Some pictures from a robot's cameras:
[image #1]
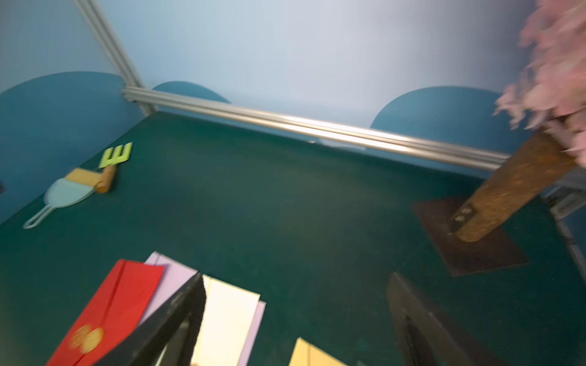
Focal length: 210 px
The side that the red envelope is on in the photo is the left.
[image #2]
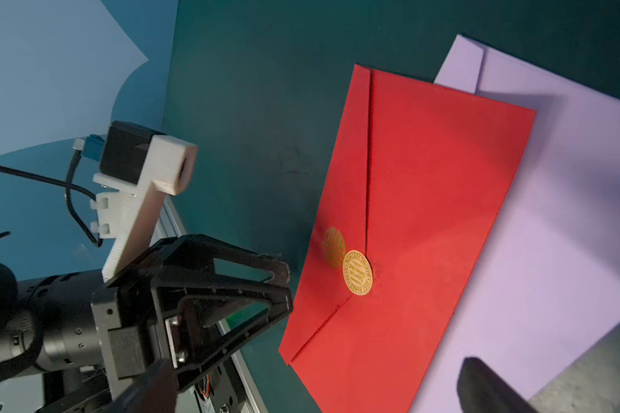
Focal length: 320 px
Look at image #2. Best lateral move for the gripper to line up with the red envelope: right.
